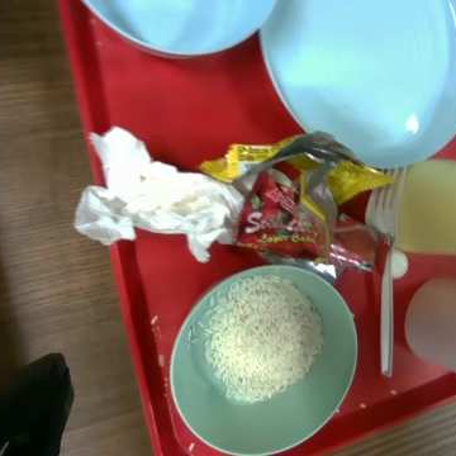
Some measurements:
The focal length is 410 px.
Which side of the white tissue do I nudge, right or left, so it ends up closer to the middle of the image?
Left

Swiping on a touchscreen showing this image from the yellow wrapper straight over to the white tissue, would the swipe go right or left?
Left

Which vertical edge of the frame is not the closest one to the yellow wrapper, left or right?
Left

